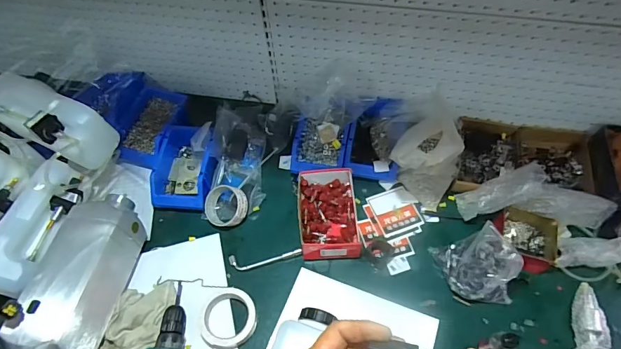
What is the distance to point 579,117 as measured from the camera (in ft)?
2.730

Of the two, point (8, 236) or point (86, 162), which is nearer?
point (8, 236)

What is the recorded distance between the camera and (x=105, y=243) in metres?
0.685

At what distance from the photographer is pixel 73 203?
30.03 inches

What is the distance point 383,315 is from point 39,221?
665 millimetres

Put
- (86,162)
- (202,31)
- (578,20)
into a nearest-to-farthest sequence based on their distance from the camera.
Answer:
(578,20)
(86,162)
(202,31)

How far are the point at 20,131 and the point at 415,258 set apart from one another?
89.9 cm

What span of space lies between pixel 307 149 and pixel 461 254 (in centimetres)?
38.0

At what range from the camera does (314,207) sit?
0.797m

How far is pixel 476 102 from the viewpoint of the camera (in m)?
0.859

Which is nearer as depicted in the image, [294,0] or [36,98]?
[294,0]

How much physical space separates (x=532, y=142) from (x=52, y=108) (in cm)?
101.9

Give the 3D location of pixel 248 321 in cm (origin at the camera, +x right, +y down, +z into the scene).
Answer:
(-11.1, 26.2, 69.5)

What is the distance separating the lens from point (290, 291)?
74.9cm

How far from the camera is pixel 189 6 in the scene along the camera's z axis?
0.796m

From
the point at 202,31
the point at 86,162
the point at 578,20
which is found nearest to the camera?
the point at 578,20

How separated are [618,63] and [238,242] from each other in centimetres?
77.7

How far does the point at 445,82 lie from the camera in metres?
0.821

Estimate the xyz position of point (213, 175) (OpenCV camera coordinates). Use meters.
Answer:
(-0.214, 0.002, 0.862)

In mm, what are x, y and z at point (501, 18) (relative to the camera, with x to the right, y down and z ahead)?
(326, -267, 676)

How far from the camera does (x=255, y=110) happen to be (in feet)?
3.210

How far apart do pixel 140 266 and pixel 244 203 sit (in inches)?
9.71

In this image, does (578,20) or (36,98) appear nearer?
(578,20)
